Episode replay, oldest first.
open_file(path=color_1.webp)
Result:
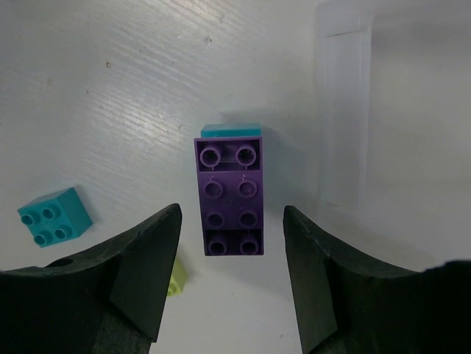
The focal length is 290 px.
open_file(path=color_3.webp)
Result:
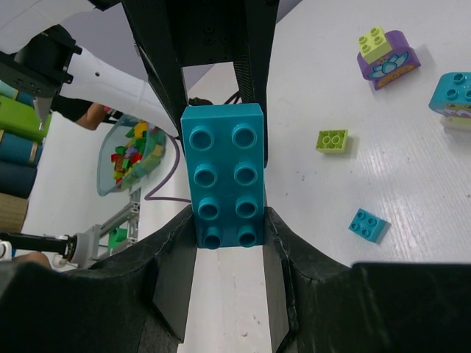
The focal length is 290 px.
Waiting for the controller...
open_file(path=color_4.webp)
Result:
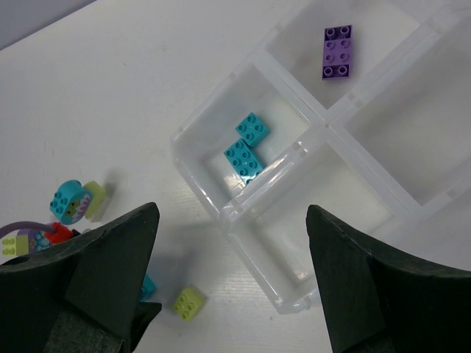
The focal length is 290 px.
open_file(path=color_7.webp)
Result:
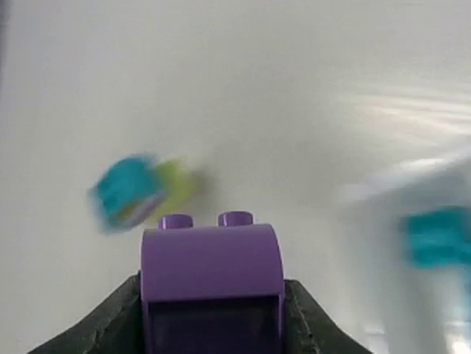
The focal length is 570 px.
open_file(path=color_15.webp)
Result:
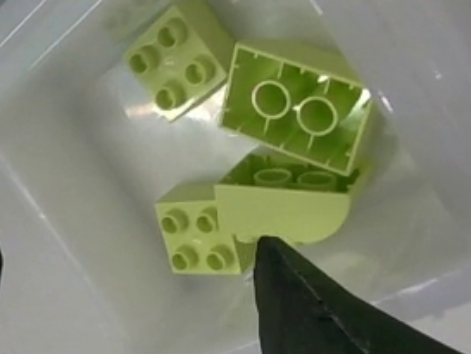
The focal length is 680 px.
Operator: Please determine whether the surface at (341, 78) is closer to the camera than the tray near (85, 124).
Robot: Yes.
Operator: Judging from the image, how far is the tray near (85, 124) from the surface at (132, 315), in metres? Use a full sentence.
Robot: Measured in 3D, the distance from the tray near (85, 124) to the surface at (132, 315) is 0.082 m.
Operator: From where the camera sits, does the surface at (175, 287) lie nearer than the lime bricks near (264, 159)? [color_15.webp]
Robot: No.
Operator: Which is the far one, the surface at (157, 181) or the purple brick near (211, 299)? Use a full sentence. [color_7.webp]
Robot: Of the pair the surface at (157, 181) and the purple brick near (211, 299), the one farther out is the surface at (157, 181).
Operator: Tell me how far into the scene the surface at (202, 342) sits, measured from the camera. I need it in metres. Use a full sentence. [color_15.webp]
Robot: In camera coordinates, the surface at (202, 342) has a depth of 0.227 m.
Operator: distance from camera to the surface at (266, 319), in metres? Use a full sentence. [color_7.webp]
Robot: Seen from the camera, the surface at (266, 319) lies at a depth of 0.129 m.
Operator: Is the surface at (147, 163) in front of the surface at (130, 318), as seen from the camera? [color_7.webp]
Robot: No.
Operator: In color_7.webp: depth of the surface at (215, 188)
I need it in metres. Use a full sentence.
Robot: The camera sees the surface at (215, 188) at a depth of 0.465 m.
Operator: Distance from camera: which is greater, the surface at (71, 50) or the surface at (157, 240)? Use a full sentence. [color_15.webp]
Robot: Of the surface at (71, 50) and the surface at (157, 240), the camera is farther from the surface at (157, 240).
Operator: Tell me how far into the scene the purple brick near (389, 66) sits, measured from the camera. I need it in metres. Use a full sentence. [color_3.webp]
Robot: The distance between the camera and the purple brick near (389, 66) comes out to 0.380 m.
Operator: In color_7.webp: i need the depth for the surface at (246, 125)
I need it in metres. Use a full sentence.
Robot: From where the picture was taken, the surface at (246, 125) is about 0.443 m away.
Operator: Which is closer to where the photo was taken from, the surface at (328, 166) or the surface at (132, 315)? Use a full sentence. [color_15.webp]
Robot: Comparing the surface at (328, 166) with the surface at (132, 315), the nearer to the camera is the surface at (328, 166).
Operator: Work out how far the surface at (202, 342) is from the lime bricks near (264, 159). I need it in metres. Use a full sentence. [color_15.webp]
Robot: The lime bricks near (264, 159) lie at a distance from the surface at (202, 342) of about 0.069 m.
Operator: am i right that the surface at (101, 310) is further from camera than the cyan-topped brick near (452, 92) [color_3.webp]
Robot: No.
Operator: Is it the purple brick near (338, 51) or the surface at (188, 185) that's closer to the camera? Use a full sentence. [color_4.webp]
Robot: For the purple brick near (338, 51) versus the surface at (188, 185), closer to the camera is the purple brick near (338, 51).
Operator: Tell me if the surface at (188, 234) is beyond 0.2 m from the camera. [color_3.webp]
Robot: No.
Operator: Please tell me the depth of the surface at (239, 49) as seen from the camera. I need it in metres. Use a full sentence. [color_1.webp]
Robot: The depth of the surface at (239, 49) is 0.166 m.
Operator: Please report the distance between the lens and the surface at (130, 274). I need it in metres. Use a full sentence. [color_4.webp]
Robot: The camera sees the surface at (130, 274) at a depth of 0.114 m.
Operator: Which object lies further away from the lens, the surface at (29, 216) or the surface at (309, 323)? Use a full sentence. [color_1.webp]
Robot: Measured from the camera, the farther of the surface at (29, 216) and the surface at (309, 323) is the surface at (29, 216).
